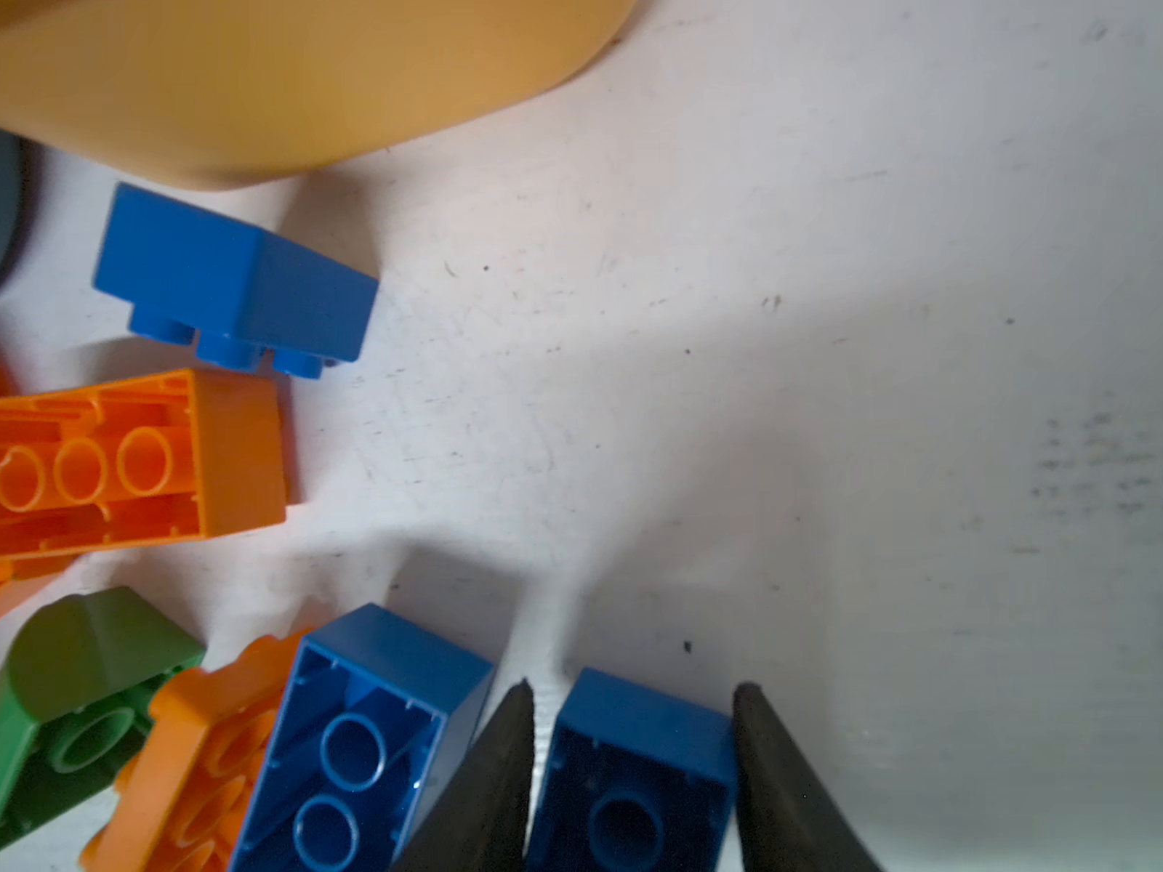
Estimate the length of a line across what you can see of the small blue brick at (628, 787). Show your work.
Actual size ≈ 3.1 cm
Edge pixels: (547, 767), (731, 813)
Apparent size = √((731 - 547)² + (813 - 767)²) = 190 px
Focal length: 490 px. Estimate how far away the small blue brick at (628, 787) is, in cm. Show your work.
Depth = focal length × actual size / apparent size = 490 × 3.1 / 190 = 8.0 cm
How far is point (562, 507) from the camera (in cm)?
10.7
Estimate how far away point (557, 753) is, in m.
0.084
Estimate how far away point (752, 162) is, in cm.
10.1
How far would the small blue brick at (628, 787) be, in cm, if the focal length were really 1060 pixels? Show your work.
Depth = focal length × actual size / apparent size = 1060 × 3.1 / 190 = 17.3 cm
